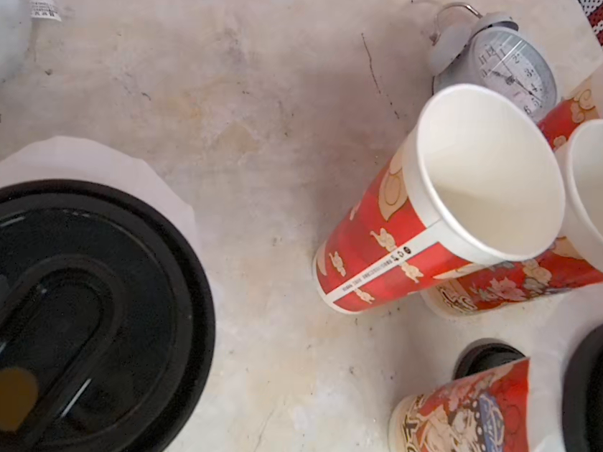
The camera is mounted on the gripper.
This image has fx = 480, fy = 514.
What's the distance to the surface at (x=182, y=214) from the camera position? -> Around 18.2 cm.
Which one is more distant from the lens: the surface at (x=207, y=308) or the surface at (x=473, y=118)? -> The surface at (x=473, y=118).
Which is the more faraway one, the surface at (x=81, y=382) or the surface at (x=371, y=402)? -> The surface at (x=371, y=402).
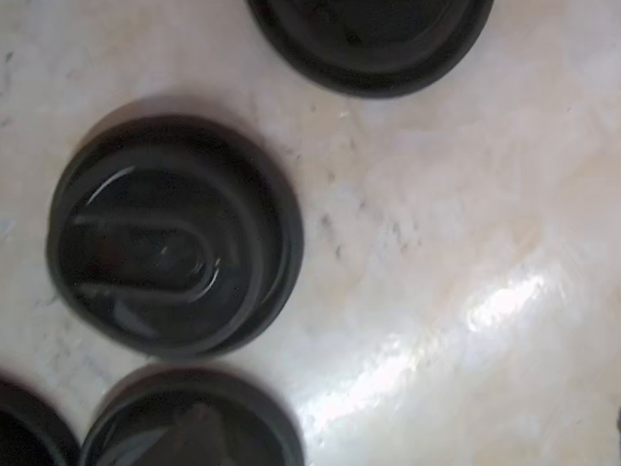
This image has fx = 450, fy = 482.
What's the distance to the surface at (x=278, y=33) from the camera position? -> Around 15.6 cm.
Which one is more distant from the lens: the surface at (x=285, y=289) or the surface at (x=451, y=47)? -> The surface at (x=285, y=289).
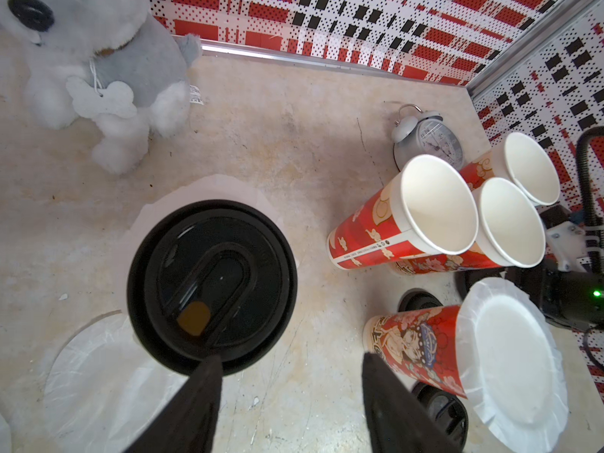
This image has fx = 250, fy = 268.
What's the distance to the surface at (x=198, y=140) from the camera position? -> Around 34.6 cm.
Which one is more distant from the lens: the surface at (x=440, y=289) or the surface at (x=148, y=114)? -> The surface at (x=440, y=289).
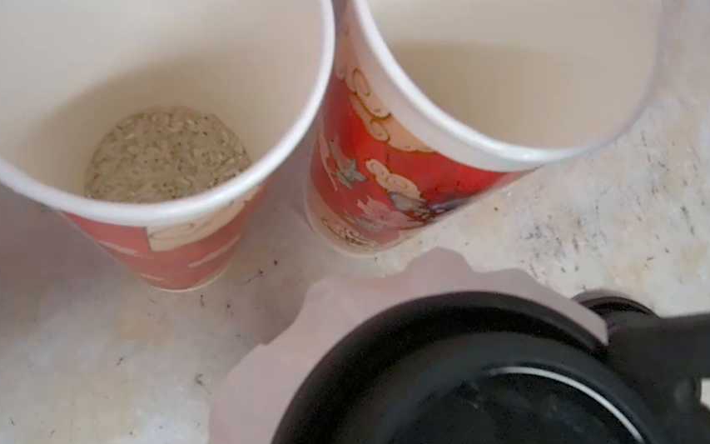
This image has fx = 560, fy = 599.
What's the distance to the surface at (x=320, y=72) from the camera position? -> Around 12.6 cm.
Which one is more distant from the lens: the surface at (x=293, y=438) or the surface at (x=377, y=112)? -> The surface at (x=377, y=112).
